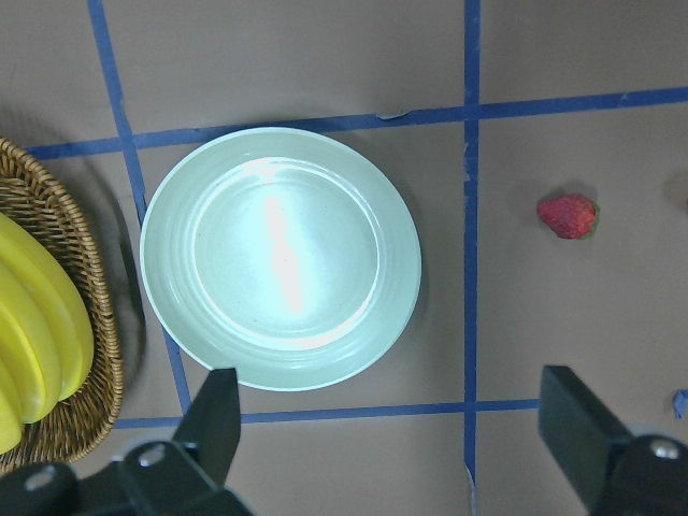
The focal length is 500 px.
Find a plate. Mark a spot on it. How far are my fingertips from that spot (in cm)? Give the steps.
Where the fingertips would meet: at (388, 378), depth ≈ 15.9 cm
Plate: at (280, 258), depth ≈ 36.8 cm
Forward = object depth − fingertip depth = 36.8 − 15.9 = 20.9 cm
Right of the fingertips ≈ -6.4 cm
Down from the fingertips ≈ -3.7 cm
Total distance = √(forward² + right² + down²) = √(20.9² + (-6.4)² + (-3.7)²) = 22.2 cm
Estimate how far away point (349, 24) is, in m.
0.32
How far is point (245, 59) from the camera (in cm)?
32.7
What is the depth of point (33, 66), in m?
0.33
